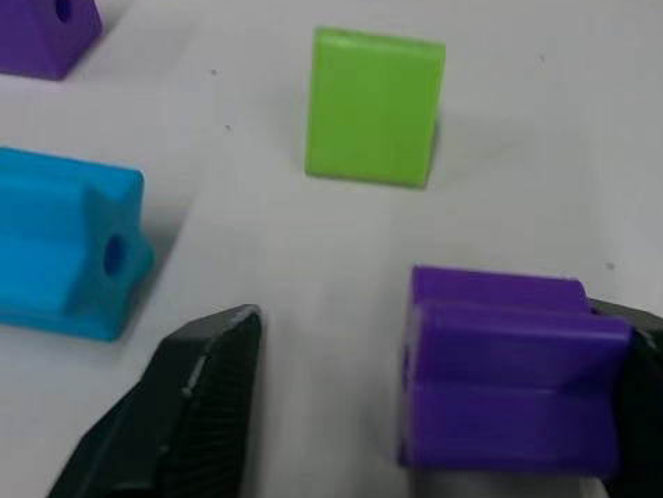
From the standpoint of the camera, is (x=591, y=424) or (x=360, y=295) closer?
(x=591, y=424)

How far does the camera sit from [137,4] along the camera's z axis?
188 millimetres

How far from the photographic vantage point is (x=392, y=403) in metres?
0.094

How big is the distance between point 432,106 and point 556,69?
62 millimetres

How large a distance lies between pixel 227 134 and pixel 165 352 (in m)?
0.077

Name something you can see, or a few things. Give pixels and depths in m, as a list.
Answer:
- purple block (510, 370): 0.079 m

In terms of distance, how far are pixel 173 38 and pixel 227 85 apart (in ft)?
0.107

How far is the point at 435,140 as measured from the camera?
14.0cm

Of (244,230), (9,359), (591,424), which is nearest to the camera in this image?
(591,424)

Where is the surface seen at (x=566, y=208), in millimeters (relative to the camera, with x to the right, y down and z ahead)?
(55, -9, 126)

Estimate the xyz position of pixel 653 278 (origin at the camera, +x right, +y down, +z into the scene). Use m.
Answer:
(0.069, 0.006, 0.112)

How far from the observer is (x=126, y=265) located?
10.3cm

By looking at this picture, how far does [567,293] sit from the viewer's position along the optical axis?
0.289 ft

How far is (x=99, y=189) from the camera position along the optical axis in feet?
0.309

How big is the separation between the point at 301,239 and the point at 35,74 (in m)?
0.098

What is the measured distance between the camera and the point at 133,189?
0.325 feet

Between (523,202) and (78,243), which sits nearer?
(78,243)

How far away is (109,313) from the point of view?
0.099 m
